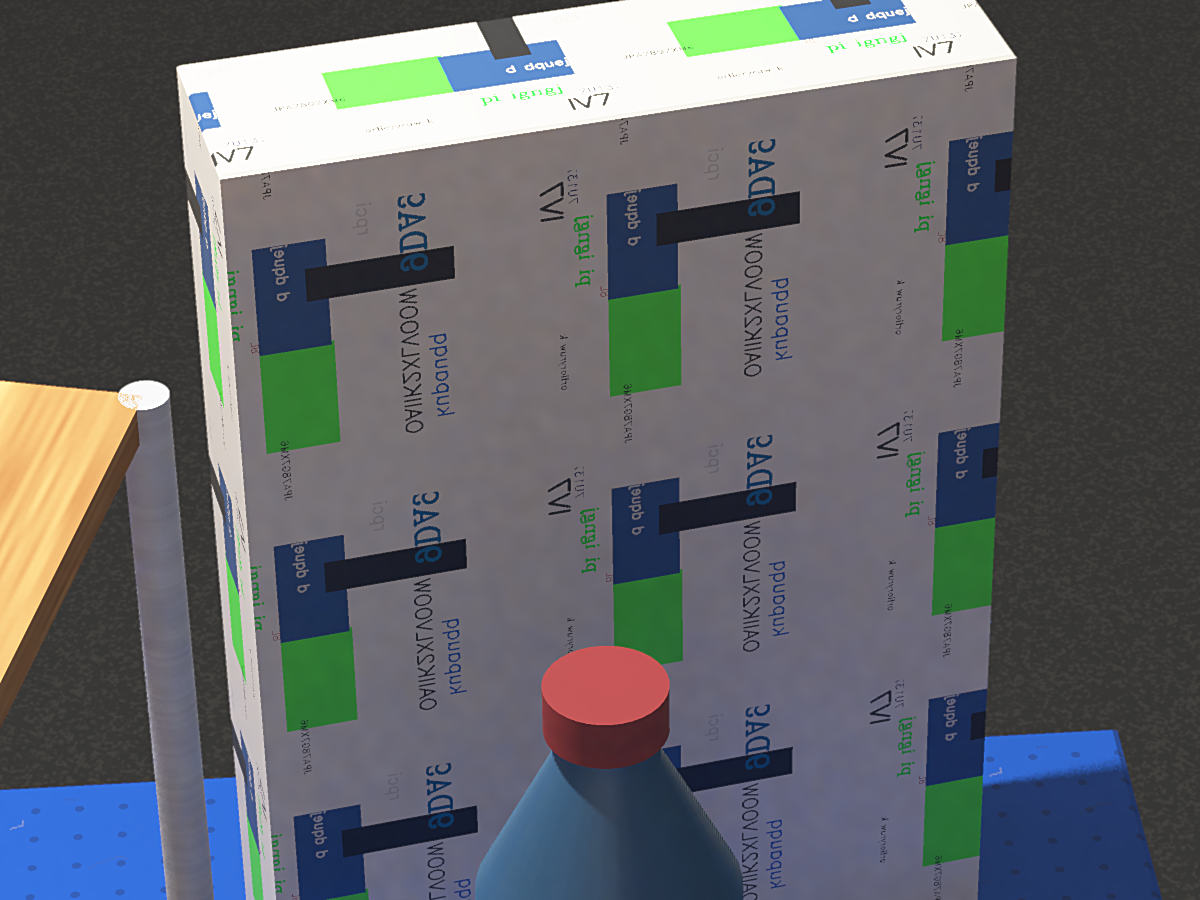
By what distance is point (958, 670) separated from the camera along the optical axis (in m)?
1.178

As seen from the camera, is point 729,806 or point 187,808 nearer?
point 187,808

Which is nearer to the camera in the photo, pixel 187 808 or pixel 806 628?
pixel 187 808

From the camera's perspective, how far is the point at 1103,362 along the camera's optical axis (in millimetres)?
2750

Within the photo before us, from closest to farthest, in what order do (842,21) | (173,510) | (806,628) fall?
(173,510)
(842,21)
(806,628)

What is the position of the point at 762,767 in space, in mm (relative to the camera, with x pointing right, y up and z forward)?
(45, -88, 1179)

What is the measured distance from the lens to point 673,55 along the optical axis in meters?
1.071

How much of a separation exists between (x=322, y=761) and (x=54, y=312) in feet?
5.626

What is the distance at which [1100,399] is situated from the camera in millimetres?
2715

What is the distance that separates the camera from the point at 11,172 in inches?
116.74

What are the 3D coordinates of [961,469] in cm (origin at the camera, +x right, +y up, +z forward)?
(9.7, -0.5, 113.9)

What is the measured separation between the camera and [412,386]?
1076 millimetres

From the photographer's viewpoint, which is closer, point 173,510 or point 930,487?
point 173,510

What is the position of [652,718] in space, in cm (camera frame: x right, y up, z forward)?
(1.2, -6.2, 98.7)

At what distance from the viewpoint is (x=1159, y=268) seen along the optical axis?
9.320 ft

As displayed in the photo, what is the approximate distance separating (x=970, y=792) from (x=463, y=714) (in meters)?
0.158

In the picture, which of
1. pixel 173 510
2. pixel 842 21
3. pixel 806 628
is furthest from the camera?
pixel 806 628

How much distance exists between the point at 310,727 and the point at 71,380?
5.409 ft

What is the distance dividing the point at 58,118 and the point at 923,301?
198.7 cm

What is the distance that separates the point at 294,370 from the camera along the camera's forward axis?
1064 millimetres

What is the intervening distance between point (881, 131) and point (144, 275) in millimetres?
1822

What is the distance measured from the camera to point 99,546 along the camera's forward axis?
260.2 cm

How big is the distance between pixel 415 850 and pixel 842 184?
22.6cm
